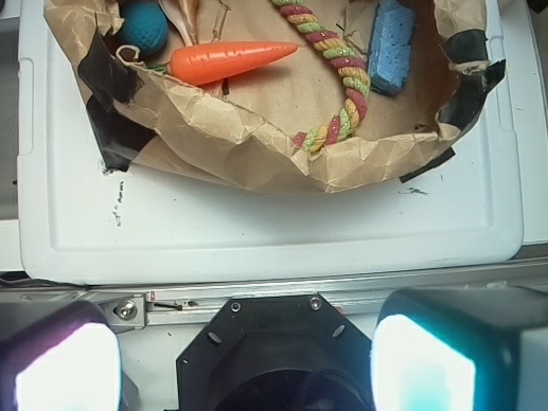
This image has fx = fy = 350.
Operator: Estimate how far from the lens the blue ball at pixel (142, 27) is. Tell me briefly.
Robot: The depth is 10.0 inches.
Operator: How far away from the viewer does the point at (403, 189) sit? Tell me briefly.
Robot: I'd say 12.1 inches.
Operator: What's the range from the camera to the point at (173, 6)? Tell me briefly.
Robot: The point at (173, 6) sits about 10.3 inches away.
Operator: Between the blue ball at pixel (142, 27) and the point at (403, 189), what's the distance? Tell me briefly.
Robot: approx 9.8 inches
